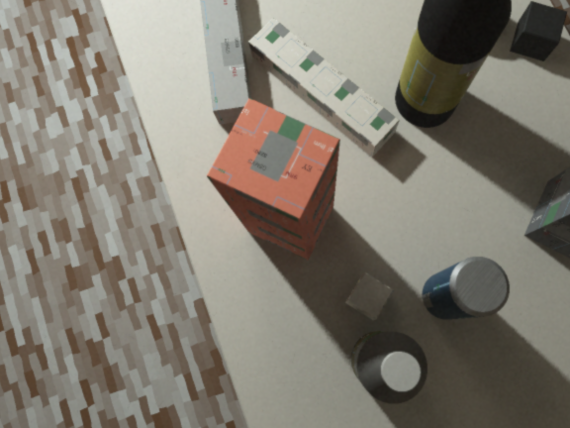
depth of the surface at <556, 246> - 543 mm
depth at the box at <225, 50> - 601 mm
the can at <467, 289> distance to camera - 426 mm
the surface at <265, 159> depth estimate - 376 mm
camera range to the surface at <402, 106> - 590 mm
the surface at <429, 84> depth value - 505 mm
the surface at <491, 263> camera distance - 430 mm
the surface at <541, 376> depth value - 529 mm
